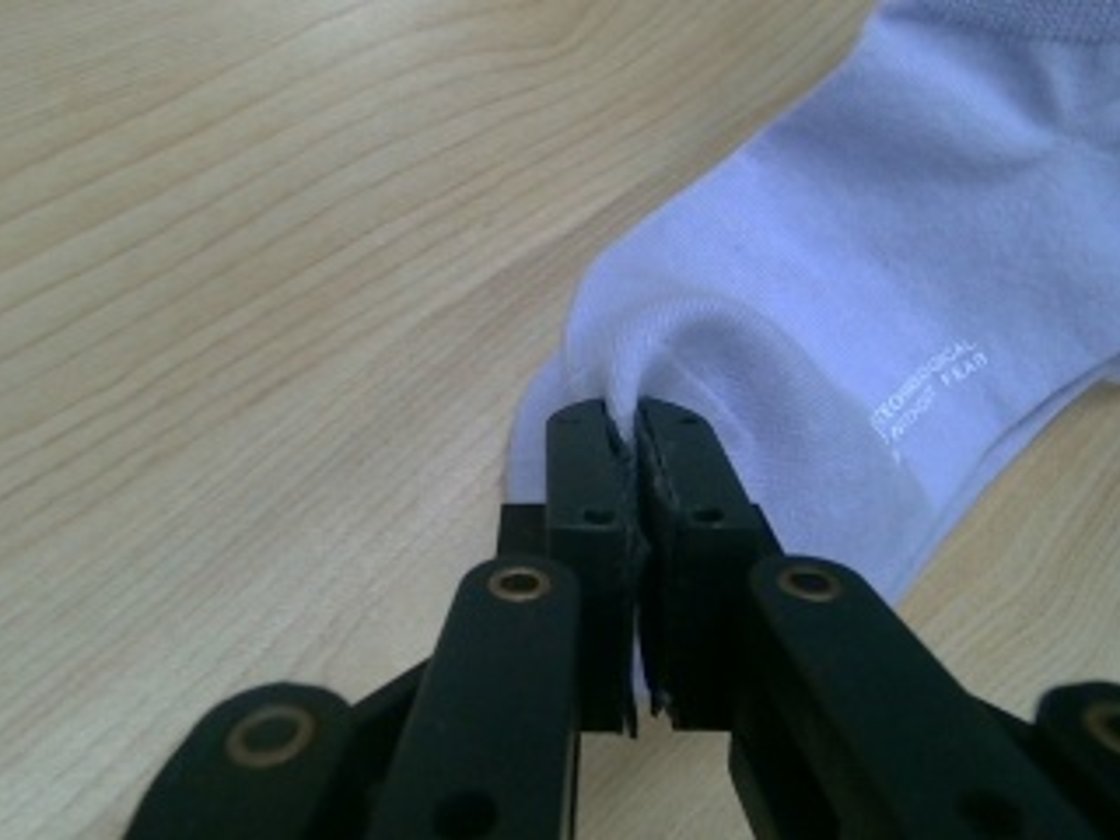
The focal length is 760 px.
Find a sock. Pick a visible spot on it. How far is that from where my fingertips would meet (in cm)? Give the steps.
Where the fingertips would meet: at (607, 470), depth ≈ 11.4 cm
Sock: at (943, 257), depth ≈ 16.6 cm
Forward = object depth - fingertip depth = 16.6 - 11.4 = 5.2 cm
Right of the fingertips ≈ 7.8 cm
Down from the fingertips ≈ -4.3 cm
Distance = sqrt(forward^2 + right^2 + down^2) = sqrt(5.2^2 + 7.8^2 + (-4.3)^2) = 10.3 cm
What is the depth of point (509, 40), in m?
0.20
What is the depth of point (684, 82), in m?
0.20
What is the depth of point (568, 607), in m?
0.07
